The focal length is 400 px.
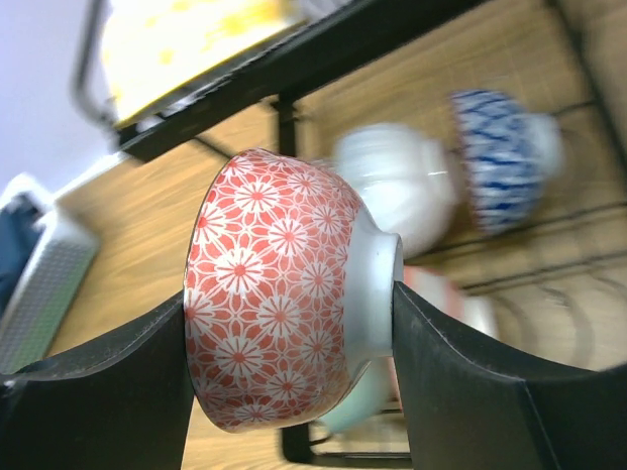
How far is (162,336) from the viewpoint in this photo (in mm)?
99

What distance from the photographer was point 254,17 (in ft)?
0.574

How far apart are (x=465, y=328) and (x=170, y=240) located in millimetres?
569

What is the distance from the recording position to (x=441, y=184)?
29.2 cm

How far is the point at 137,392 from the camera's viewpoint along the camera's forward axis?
0.085m

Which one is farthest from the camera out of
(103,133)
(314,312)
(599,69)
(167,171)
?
(103,133)

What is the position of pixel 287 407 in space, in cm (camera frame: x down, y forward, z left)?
(5.5, 12.6, 0.8)

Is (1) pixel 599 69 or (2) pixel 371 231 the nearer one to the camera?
(2) pixel 371 231

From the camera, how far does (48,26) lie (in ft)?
1.690

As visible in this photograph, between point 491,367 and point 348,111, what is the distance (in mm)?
445

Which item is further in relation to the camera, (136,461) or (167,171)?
(167,171)

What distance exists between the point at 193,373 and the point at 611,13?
440 millimetres

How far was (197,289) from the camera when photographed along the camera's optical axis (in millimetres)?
115

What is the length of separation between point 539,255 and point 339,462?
0.230 m

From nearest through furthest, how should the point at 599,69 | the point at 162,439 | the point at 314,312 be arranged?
the point at 162,439, the point at 314,312, the point at 599,69

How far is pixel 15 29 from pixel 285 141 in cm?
40.1

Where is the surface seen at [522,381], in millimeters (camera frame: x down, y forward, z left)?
(19, 51, -27)

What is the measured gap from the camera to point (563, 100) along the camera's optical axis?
0.343 m

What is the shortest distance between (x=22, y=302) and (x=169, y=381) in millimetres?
676

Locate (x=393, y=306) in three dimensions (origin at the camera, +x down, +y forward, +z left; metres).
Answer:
(0.023, 0.130, -0.026)

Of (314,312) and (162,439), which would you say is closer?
(162,439)

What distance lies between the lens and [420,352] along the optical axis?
9.9 cm

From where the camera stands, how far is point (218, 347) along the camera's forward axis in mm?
115
